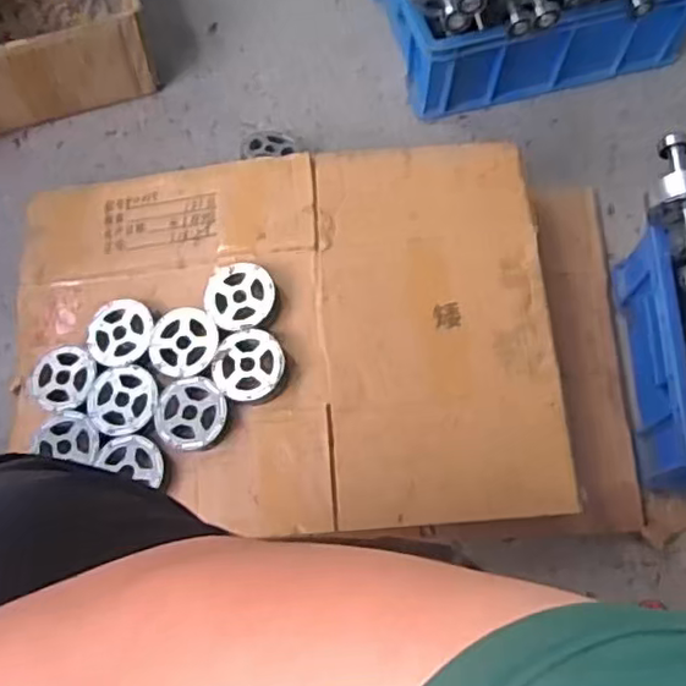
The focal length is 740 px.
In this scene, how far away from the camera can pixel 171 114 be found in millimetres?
1052

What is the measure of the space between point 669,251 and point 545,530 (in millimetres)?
338

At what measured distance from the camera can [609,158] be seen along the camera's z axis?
1025 millimetres

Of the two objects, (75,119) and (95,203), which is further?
(75,119)

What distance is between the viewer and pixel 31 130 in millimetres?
1046

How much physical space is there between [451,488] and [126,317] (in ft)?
1.340

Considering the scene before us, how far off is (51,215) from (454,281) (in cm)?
50.1

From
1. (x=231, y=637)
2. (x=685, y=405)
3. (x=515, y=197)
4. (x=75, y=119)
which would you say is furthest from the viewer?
(x=75, y=119)

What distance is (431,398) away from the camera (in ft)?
2.651

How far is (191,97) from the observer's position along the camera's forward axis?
3.485 feet

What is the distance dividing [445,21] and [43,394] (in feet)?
2.057

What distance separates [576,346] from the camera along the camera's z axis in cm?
90.5

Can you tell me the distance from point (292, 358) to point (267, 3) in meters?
0.604

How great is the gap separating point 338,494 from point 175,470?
17.4 cm

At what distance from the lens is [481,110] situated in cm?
107.1

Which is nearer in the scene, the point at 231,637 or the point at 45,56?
the point at 231,637

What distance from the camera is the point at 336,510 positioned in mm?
764

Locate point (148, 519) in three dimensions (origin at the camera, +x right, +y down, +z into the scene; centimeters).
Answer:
(-11.0, 10.0, 42.2)

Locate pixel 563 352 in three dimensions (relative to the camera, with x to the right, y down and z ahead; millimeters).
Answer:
(270, 12, 907)

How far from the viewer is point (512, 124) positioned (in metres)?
1.056

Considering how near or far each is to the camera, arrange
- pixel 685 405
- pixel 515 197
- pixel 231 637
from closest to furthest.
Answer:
pixel 231 637
pixel 685 405
pixel 515 197

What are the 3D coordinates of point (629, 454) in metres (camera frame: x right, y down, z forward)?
(0.337, 0.131, 0.868)
